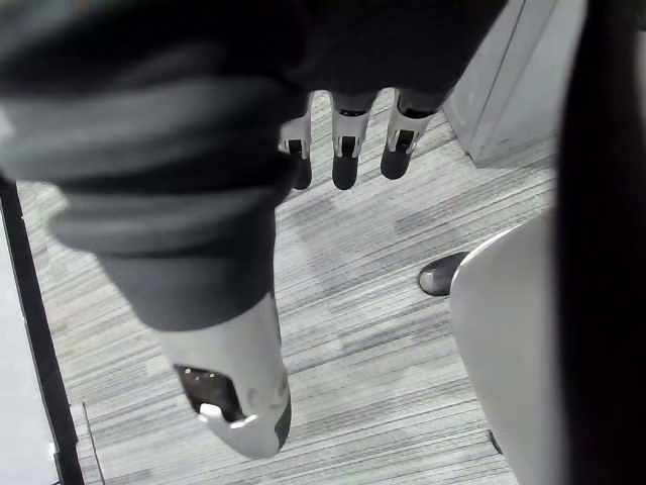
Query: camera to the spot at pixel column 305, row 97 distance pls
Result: Maybe 6 centimeters.
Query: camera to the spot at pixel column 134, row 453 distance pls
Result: Maybe 76 centimeters.
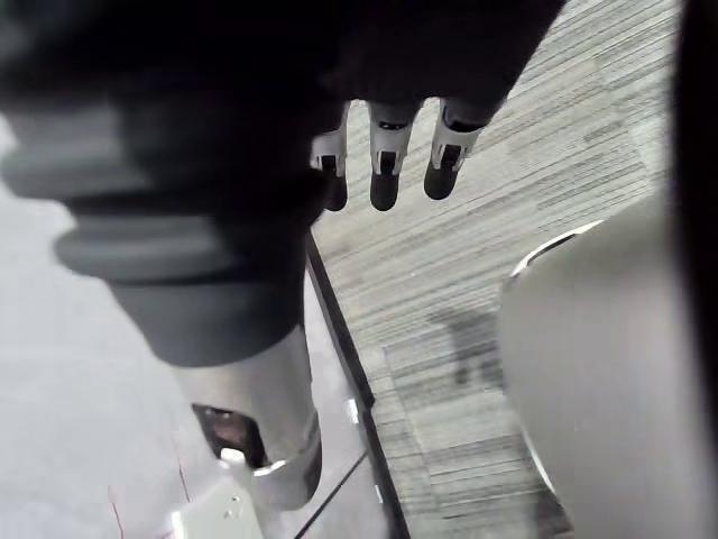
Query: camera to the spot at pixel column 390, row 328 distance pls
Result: Maybe 64 centimeters.
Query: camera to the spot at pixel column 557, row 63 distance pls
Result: Maybe 53 centimeters.
